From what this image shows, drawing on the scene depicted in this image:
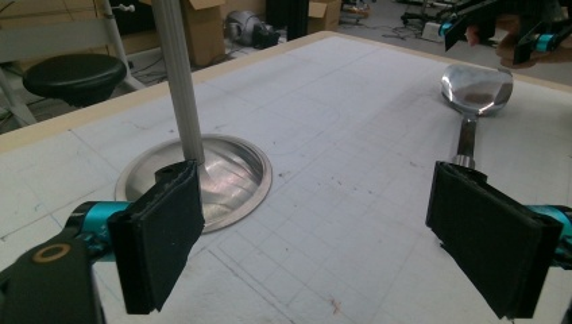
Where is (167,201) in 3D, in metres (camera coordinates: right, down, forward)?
(-0.030, 0.010, 0.075)

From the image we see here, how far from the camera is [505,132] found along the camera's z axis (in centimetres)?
38.3

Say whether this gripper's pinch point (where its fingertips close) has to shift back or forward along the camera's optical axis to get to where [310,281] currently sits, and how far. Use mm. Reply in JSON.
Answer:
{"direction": "forward", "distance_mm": 95}

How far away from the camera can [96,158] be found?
0.310m

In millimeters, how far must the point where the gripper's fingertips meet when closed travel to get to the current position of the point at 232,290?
128

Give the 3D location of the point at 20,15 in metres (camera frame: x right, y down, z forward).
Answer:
(-1.469, -0.811, 1.616)

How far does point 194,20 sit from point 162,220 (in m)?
2.263

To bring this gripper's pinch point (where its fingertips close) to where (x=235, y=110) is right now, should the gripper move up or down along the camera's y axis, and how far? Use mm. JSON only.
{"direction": "up", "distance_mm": 79}

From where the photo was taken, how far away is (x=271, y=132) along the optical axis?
36.2 cm

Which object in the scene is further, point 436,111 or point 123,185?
point 436,111

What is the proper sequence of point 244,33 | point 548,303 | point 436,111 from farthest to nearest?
point 244,33
point 436,111
point 548,303

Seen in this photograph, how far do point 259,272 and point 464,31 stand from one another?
37.2 centimetres

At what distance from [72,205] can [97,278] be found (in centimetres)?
8.8

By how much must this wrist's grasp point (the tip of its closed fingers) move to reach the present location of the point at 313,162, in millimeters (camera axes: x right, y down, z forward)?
(20, -7, 204)

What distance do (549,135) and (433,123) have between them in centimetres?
14.9

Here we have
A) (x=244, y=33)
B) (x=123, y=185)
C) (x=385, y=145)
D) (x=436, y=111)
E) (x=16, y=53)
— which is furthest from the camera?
(x=244, y=33)

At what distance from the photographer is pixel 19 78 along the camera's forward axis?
159.8 cm

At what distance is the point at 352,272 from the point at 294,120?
222 millimetres

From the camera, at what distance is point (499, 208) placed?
0.067 meters

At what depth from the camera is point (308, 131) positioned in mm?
366

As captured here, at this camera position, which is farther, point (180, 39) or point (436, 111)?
point (436, 111)

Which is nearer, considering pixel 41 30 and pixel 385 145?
pixel 385 145

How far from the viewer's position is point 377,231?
24.6cm

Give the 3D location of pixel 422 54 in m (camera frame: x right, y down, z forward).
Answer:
(0.297, -0.234, 0.633)

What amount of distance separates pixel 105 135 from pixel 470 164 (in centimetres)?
40.7

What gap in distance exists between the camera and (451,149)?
1.138 feet

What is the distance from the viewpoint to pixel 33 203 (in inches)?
10.14
